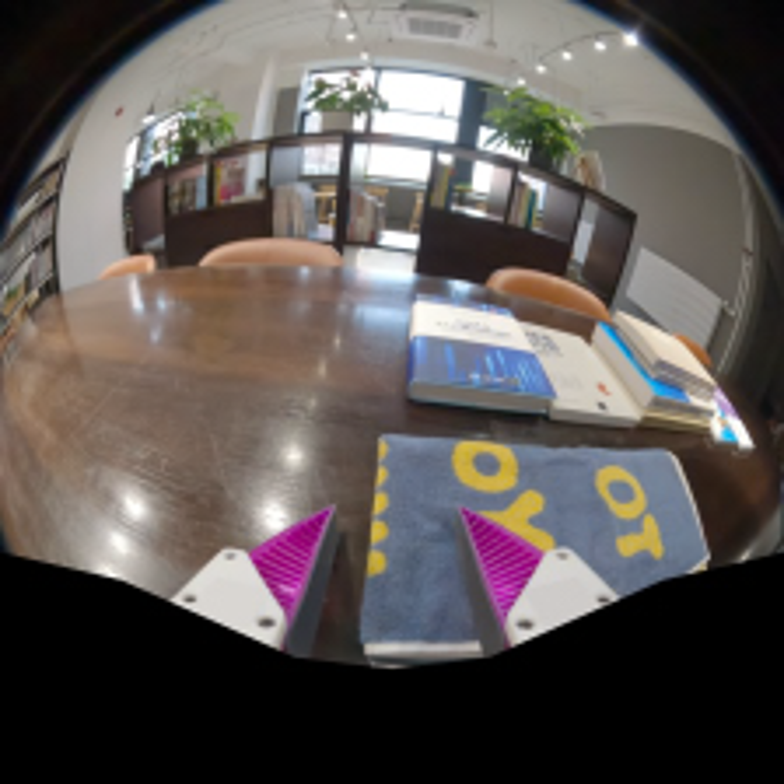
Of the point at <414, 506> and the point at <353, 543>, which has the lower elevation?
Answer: the point at <353, 543>
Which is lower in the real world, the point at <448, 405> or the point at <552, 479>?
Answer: the point at <448, 405>
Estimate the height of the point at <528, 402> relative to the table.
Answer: approximately 20 millimeters
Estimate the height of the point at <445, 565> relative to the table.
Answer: approximately 19 millimeters
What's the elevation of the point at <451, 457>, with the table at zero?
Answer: approximately 20 millimeters
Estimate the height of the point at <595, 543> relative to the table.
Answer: approximately 19 millimeters
